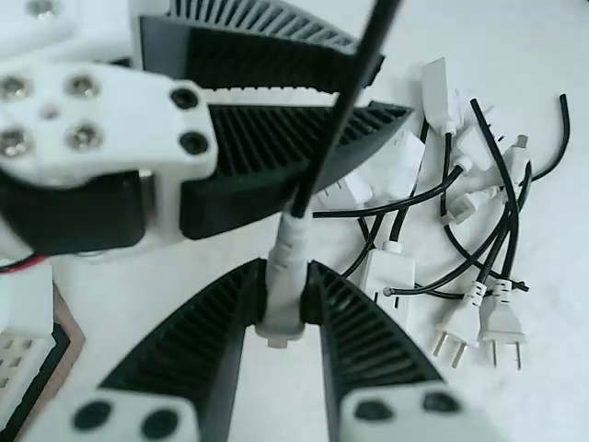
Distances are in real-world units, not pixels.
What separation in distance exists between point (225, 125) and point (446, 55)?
0.310 meters

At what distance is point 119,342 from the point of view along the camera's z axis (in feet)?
0.770

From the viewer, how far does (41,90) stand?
68mm

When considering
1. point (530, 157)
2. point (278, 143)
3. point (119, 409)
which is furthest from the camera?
point (530, 157)

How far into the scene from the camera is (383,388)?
79 millimetres

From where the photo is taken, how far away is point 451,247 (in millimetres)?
279

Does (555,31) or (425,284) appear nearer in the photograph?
(425,284)

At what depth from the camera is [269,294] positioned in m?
0.124

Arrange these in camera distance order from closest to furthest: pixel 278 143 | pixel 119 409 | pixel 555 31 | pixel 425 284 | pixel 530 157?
pixel 119 409
pixel 278 143
pixel 425 284
pixel 530 157
pixel 555 31

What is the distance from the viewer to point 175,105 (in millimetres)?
82

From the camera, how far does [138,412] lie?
7.2 centimetres

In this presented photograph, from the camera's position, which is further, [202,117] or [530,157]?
[530,157]

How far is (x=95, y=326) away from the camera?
23.6cm

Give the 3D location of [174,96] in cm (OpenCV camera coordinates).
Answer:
(-2.5, -2.4, 8.1)

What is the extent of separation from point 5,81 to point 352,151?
7.0 cm

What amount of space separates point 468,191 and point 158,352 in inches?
10.20

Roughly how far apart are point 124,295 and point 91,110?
0.198 m

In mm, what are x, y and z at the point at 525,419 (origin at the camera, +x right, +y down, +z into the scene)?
(129, 115, 242)

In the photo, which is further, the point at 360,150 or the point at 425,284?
the point at 425,284

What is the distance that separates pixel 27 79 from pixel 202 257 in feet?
0.646

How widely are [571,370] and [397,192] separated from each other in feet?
0.500

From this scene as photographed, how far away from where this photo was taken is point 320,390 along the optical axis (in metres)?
0.236

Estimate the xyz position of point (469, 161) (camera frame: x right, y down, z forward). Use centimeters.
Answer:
(11.8, -4.2, 29.5)
